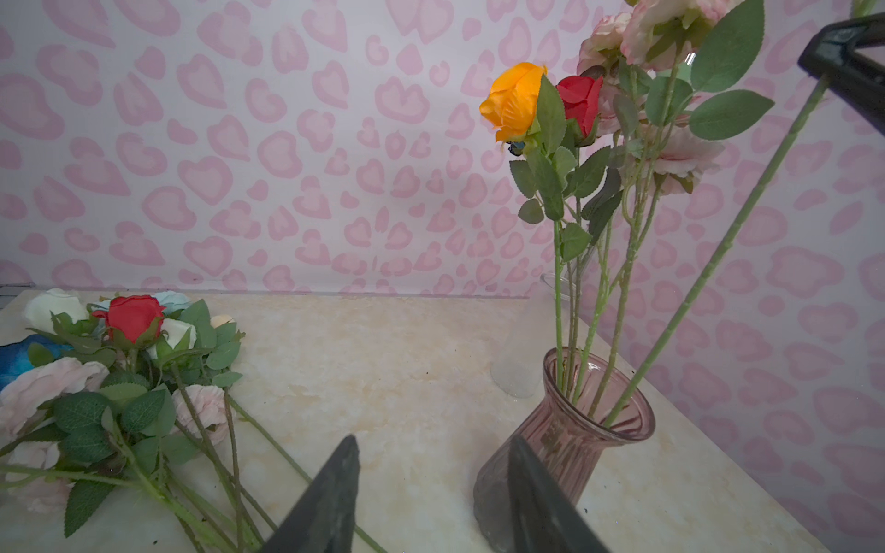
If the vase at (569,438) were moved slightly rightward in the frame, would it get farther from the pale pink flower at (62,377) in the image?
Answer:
yes
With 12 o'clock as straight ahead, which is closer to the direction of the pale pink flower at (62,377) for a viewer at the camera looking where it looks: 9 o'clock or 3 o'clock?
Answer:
9 o'clock
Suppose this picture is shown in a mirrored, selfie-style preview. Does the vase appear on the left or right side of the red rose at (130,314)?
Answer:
left
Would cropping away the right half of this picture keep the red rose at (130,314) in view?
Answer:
yes
